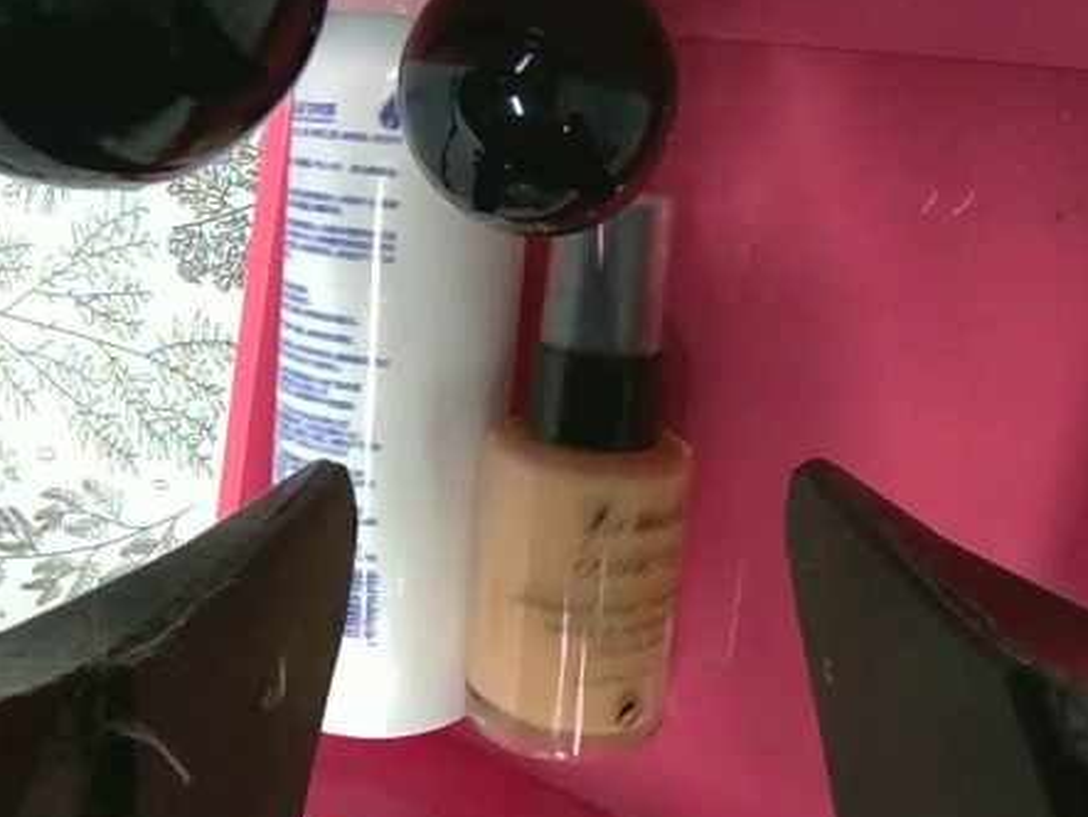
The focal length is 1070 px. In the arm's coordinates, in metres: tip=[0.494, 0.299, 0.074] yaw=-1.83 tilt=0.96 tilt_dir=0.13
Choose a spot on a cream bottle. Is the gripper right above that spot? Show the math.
Cream bottle: pixel (582, 476)
Spot straight below the gripper: (659, 462)
Error right in the picture ≈ -0.009 m
Error up in the picture ≈ -0.002 m
Picture right, in the arm's axes = (cos(yaw), sin(yaw)) = (cos(-1.83), sin(-1.83)) = (-0.256, -0.967)
Picture up, in the arm's axes = (-sin(yaw), cos(yaw)) = (0.967, -0.256)
Move = error right × picture right + error up × picture up = -0.009 × (-0.256, -0.967) + (-0.002) × (0.967, -0.256) = (0.000, 0.009) m
Goal = tip + move = (0.494, 0.299) + (0.000, 0.009) = (0.494, 0.308) m
Distance to move = √(0.000² + 0.009²) = 0.009 m
Lined up (within 0.02 m)? 0.009 < 0.02, so yes
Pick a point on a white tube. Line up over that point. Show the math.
White tube: pixel (400, 274)
Spot straight below the gripper: (659, 462)
Error right in the picture ≈ -0.038 m
Error up in the picture ≈ 0.031 m
Picture right, in the arm's axes = (cos(yaw), sin(yaw)) = (cos(-1.83), sin(-1.83)) = (-0.256, -0.967)
Picture up, in the arm's axes = (-sin(yaw), cos(yaw)) = (0.967, -0.256)
Move = error right × picture right + error up × picture up = -0.038 × (-0.256, -0.967) + 0.031 × (0.967, -0.256) = (0.040, 0.029) m
Goal = tip + move = (0.494, 0.299) + (0.040, 0.029) = (0.534, 0.328) m
Distance to move = √(0.040² + 0.029²) = 0.049 m
Lined up to begin with (within 0.02 m)? 0.049 ≥ 0.02, so no
